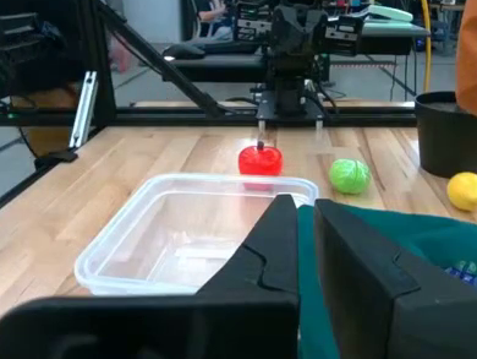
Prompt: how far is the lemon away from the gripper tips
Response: Roughly 41.1 cm.

